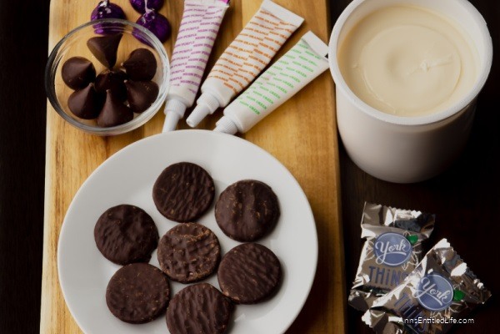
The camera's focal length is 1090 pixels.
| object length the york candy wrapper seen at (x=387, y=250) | 7.1 cm |
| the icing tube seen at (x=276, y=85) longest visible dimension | 9.1 cm |
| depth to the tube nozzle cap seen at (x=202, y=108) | 71.5 cm |
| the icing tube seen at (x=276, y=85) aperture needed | 2.3 cm |
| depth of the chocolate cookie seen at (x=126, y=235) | 67.7 cm |
